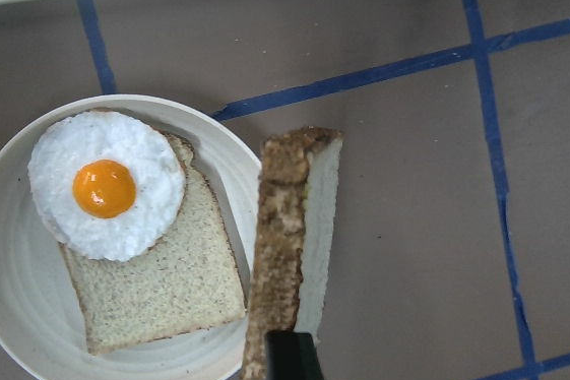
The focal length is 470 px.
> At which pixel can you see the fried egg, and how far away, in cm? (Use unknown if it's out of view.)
(109, 192), 27.8 centimetres
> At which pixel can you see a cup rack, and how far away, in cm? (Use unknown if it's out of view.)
unknown
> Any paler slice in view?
Yes.
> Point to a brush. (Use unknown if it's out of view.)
unknown
